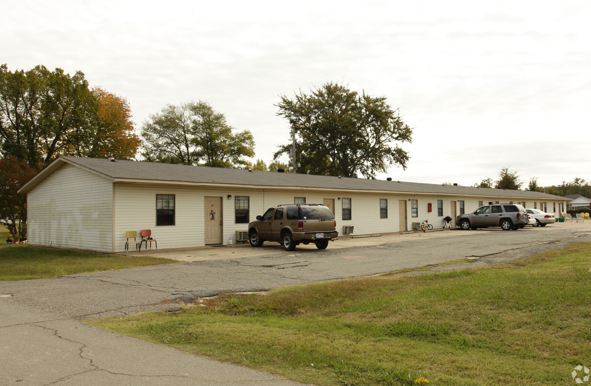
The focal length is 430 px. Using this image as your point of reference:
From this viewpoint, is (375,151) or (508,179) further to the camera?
(508,179)

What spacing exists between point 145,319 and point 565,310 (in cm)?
613

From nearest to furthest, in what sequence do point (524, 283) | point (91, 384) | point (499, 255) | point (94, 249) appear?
point (91, 384) → point (524, 283) → point (499, 255) → point (94, 249)

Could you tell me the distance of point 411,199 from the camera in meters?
31.4

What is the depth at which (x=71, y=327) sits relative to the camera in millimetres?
6228

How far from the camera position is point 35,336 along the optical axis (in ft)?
18.8

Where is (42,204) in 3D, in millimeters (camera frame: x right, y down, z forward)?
(-12714, 566, 21583)

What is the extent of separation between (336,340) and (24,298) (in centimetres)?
649

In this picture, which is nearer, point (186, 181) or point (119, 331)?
point (119, 331)

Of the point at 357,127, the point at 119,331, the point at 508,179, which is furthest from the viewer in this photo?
the point at 508,179

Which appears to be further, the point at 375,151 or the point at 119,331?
the point at 375,151

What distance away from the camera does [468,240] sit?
2041 centimetres

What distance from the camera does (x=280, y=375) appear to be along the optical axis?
14.2 feet

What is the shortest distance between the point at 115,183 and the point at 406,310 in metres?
13.3

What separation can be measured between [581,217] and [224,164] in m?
41.2

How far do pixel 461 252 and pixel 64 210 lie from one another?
17.2 metres

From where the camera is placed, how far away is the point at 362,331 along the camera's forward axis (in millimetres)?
5892

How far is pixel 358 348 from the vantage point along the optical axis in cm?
508

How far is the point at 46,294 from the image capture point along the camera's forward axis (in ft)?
28.7

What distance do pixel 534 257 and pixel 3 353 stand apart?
13.4m

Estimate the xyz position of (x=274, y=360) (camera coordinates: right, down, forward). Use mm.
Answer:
(-234, 1863, 4763)

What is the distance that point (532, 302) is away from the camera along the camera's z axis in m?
6.22

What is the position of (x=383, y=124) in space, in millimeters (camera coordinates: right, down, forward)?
(10119, -7892, 49065)
